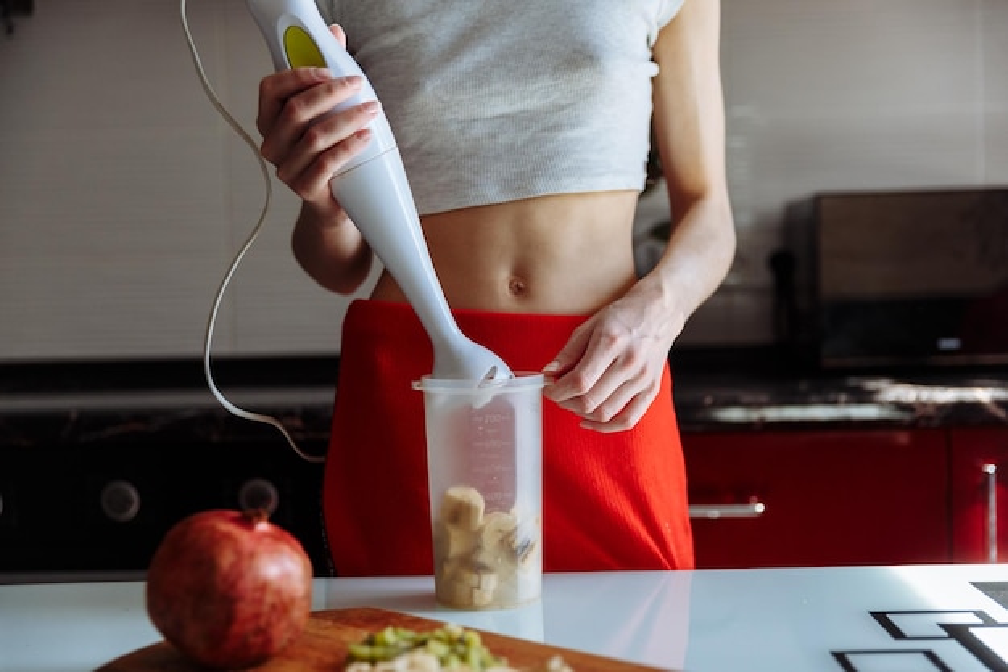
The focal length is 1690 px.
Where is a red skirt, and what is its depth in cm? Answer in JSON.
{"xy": [577, 461], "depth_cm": 143.2}
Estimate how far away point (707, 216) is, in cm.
153.3
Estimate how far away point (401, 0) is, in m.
1.507
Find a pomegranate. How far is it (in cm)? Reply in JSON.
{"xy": [229, 589], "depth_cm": 105.3}
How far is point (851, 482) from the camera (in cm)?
199.1
